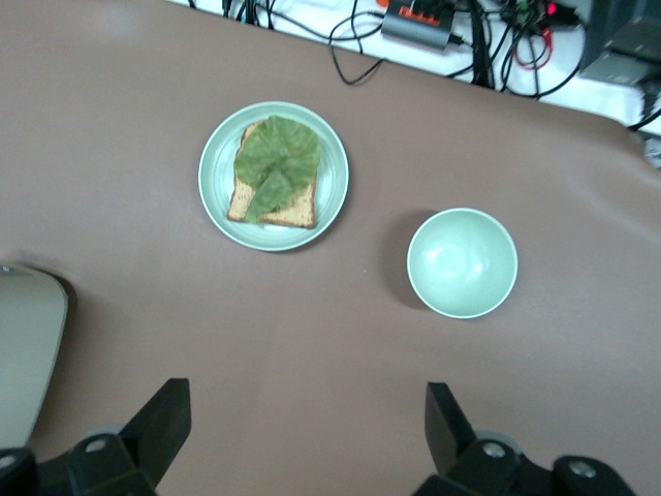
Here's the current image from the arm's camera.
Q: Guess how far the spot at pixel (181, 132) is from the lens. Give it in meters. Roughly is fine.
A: 0.56 m
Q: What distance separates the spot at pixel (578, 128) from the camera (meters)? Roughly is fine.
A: 0.55 m
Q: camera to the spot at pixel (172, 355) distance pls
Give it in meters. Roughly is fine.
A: 0.54 m
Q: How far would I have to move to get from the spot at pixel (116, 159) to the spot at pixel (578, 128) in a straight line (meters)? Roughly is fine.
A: 0.65 m
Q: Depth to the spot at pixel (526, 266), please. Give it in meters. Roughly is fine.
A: 0.54 m
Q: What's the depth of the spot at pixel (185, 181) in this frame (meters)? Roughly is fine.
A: 0.56 m
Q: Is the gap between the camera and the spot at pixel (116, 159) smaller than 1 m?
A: Yes
